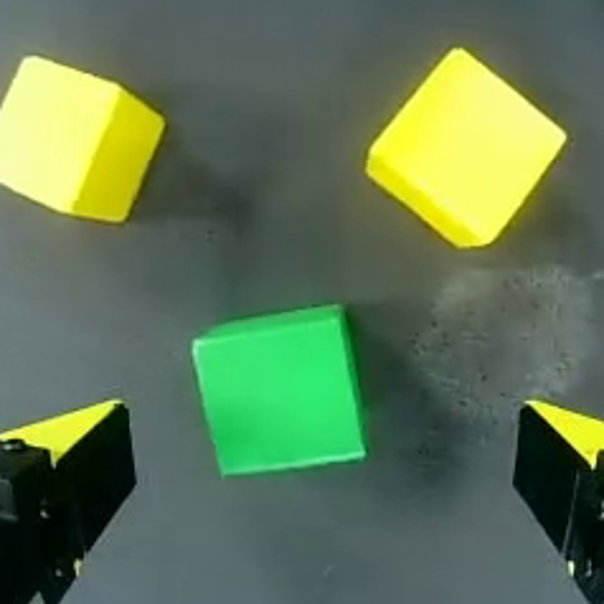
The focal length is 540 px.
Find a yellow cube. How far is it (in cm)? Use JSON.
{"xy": [465, 151], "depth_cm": 10.1}
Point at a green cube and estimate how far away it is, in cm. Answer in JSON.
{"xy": [280, 392], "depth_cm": 9.3}
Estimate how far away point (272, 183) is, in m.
0.130
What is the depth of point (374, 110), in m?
0.131
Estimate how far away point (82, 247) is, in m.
0.131
